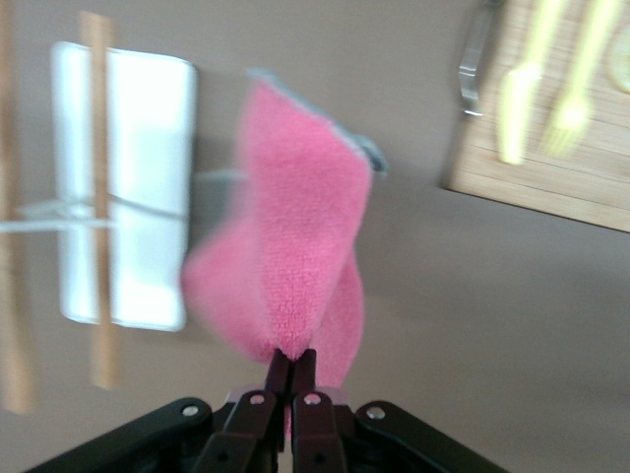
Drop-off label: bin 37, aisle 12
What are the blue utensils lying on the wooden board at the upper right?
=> They're pale yellow, not blue; one looks like a fork.
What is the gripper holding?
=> A pink cloth
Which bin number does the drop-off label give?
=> The label gives bin 37.
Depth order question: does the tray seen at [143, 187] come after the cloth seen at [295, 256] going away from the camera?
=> yes
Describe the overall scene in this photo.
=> A black gripper holds a fuzzy pink cloth with a grey edge above a plain greyish-brown surface. To the left is a white rectangular object with wooden sticks and a pale cord-like strip across it. At the upper right, pale yellow utensils rest on a wooden board with a metal handle.
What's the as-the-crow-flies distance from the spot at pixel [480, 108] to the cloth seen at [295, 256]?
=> approximately 26.1 cm
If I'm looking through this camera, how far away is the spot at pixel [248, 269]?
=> approximately 15.6 cm
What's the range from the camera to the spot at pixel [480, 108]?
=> approximately 32.4 cm
